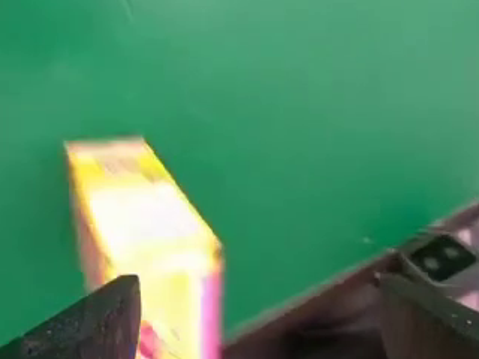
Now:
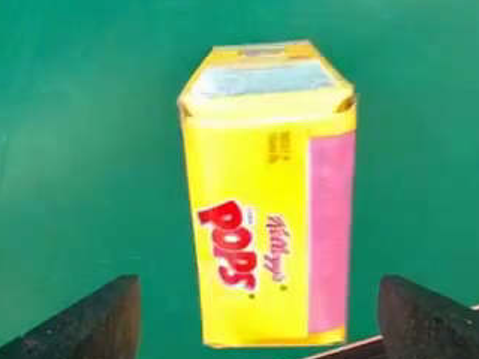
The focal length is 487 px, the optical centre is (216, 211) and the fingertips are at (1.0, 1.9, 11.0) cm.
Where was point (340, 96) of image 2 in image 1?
[209, 244]
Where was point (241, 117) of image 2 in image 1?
[148, 265]
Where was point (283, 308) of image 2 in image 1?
out of view
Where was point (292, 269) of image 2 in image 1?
[183, 349]
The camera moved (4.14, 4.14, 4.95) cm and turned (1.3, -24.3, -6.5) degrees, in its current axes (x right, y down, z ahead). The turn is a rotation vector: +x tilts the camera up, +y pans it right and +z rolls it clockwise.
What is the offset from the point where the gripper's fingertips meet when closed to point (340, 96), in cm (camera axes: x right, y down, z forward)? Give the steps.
Match in image 1: (209, 244)
Lens distortion: small
With the camera's turn undone = (209, 244) rotated by (-1.3, 24.3, 6.5) degrees = (422, 270)
Disparity in y = 270 - 96 = 174 px
Pixels from centre = 270 - 211 = 59 px
Depth = (focal length * move down - pixels from centre * move ahead) / disparity = (487 * 4.14 - 59 * 4.95) / 174 = (2016.18 - 292.05) / 174 = 1724.13 / 174 = 9.9 cm
Right of the camera = (x - centre x) * depth / focal length = (340 - 216) * 9.9 / 487 = 2.5 cm
Down from the camera = (y - centre y) * depth / focal length = (96 - 211) * 9.9 / 487 = -2.3 cm
From the fingertips = (right, down, depth) - fingertips = (2.5, -2.3, 9.9) - (1.0, 1.9, 11.0) = (1.5, -4.2, -1.1) cm
Between the fingers? no
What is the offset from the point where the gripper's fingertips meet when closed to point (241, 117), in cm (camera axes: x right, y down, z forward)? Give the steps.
Match in image 1: (148, 265)
Lens distortion: small
With the camera's turn undone = (148, 265) rotated by (-1.3, 24.3, 6.5) degrees = (352, 282)
Disparity in y = 282 - 117 = 165 px
Pixels from centre = 282 - 211 = 71 px
Depth = (focal length * move down - pixels from centre * move ahead) / disparity = (487 * 4.14 - 71 * 4.95) / 165 = (2016.18 - 351.45) / 165 = 1664.73 / 165 = 10.1 cm
Right of the camera = (x - centre x) * depth / focal length = (241 - 216) * 10.1 / 487 = 0.5 cm
Down from the camera = (y - centre y) * depth / focal length = (117 - 211) * 10.1 / 487 = -1.9 cm
From the fingertips = (right, down, depth) - fingertips = (0.5, -1.9, 10.1) - (1.0, 1.9, 11.0) = (-0.5, -3.8, -0.9) cm
Between the fingers? no
